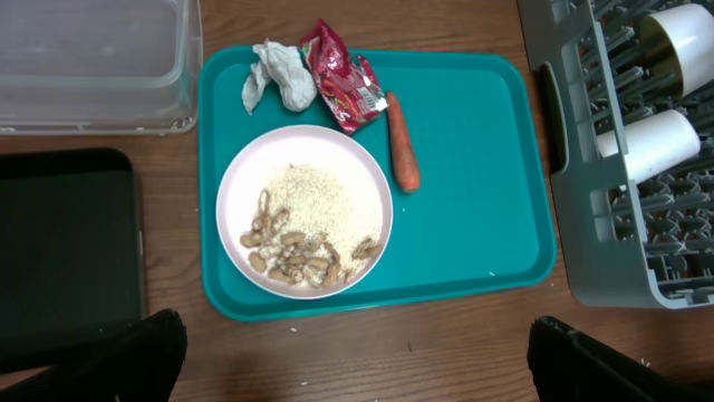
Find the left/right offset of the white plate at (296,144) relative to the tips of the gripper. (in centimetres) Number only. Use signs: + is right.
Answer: -6.9
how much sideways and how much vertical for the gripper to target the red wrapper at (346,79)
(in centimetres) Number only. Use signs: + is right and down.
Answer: (-1.4, -1.3)
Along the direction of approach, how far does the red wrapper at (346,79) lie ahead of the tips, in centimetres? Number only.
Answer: 37.5
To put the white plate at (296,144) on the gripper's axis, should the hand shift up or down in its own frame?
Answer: down
